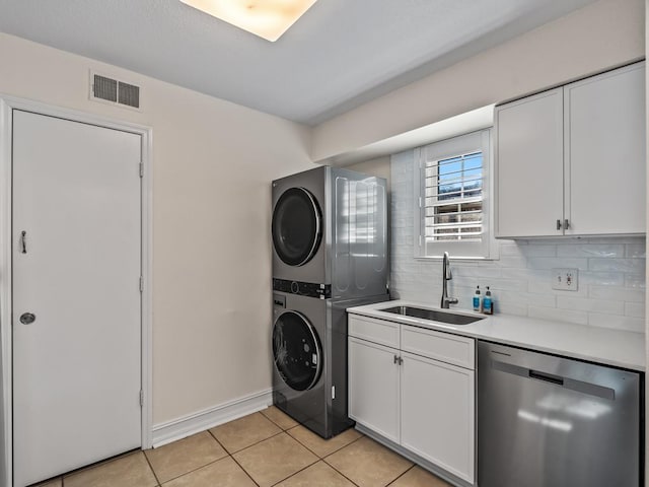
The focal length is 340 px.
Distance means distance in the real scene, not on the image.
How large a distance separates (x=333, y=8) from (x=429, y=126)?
100cm

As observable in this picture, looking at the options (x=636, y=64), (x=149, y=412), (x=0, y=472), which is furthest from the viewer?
(x=149, y=412)

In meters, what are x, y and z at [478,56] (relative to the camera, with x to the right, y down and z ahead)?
(0.92, -1.13, 2.07)

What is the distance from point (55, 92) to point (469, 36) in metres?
2.41

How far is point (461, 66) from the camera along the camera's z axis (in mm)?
2152

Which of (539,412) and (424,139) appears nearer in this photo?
(539,412)

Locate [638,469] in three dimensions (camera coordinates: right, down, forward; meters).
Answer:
(1.21, 0.87, 1.33)

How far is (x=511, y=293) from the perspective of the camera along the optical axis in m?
2.27

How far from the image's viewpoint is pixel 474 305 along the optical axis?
240 centimetres

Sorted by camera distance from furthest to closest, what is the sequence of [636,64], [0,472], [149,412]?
[149,412] > [0,472] > [636,64]

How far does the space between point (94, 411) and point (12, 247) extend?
43.9 inches

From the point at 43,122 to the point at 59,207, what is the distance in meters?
0.50

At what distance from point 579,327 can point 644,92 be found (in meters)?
1.21

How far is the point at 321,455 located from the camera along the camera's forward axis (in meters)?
2.27

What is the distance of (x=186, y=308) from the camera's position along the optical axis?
255 centimetres

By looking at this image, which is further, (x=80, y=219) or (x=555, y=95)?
(x=80, y=219)

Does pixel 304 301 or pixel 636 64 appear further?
pixel 304 301

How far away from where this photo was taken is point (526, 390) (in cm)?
162

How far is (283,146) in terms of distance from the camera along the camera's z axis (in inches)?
124

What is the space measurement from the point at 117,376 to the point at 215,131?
189cm

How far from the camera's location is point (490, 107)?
6.72 feet

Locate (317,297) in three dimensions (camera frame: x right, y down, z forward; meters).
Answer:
(-0.05, 0.40, 2.52)

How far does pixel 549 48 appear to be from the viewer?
5.90 ft
